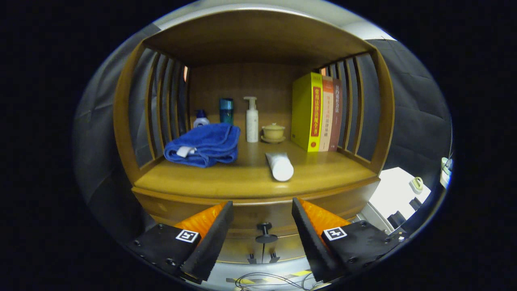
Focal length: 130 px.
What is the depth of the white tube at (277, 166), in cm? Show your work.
True size ≈ 4.0 cm
Opposite edges: (269, 169), (290, 162)
Size in the image = √((290 - 269)² + (169 - 162)²) = 22 px
Distance from the camera = focal length × true size / size in the image = 130 × 4.0 / 22 = 23.6 cm
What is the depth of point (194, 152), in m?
0.269
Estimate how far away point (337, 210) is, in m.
0.212
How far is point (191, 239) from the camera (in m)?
0.056
